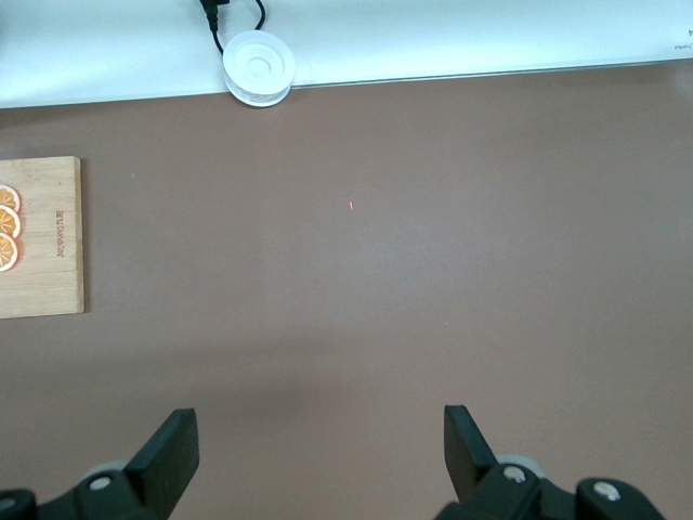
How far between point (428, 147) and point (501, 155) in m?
0.12

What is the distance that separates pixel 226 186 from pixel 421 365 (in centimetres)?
40.2

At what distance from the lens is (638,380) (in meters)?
0.63

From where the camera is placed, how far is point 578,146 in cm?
65.7

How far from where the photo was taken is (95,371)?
0.62 m

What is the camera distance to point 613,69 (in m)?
0.67

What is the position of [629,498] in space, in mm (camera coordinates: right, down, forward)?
(62, 52, 92)

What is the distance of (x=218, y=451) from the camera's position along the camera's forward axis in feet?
2.01

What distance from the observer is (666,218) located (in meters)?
0.65

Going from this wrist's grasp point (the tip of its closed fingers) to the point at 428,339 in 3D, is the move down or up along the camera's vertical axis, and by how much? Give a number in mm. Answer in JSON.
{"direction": "down", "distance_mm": 57}

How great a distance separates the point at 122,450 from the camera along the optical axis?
1.999 feet

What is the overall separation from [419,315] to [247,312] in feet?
0.85

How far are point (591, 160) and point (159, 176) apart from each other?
67.5 cm

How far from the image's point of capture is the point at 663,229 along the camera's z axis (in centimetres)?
64.9

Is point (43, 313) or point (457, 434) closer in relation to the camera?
point (457, 434)

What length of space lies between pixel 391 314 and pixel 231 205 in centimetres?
29.6

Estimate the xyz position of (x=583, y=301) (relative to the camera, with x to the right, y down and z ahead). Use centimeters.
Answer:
(35.9, 6.1, 63.8)

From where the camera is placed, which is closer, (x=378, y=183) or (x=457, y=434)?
(x=457, y=434)

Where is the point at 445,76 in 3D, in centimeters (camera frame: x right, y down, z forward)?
(15.3, -29.4, 66.2)

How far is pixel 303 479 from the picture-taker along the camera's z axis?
61.2 cm

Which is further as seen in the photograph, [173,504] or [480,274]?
[480,274]

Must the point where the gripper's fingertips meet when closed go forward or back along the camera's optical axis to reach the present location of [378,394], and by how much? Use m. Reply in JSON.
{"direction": "forward", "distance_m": 0.459}

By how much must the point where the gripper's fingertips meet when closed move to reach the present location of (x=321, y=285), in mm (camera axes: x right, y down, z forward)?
(-32, -24, 471)

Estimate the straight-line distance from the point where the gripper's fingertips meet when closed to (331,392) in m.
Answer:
0.48

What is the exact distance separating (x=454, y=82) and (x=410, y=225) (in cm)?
24.1
